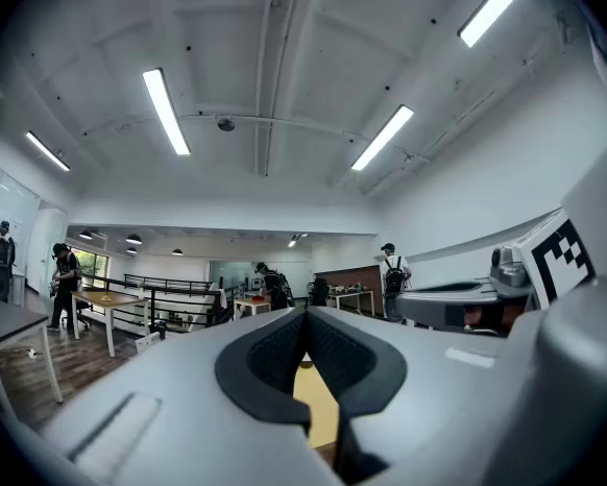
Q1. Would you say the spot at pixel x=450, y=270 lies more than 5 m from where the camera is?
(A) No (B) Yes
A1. A

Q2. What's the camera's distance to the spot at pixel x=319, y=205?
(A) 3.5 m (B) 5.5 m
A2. A

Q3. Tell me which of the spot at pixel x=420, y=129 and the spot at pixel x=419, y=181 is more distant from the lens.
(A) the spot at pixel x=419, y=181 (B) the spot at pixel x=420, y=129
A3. A

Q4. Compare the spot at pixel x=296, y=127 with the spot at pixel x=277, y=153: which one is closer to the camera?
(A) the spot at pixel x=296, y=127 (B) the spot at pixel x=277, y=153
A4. A

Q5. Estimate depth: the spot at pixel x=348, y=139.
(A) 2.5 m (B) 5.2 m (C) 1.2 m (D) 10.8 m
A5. A

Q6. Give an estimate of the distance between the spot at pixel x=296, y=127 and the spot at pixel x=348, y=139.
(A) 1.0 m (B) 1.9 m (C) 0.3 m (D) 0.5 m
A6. A

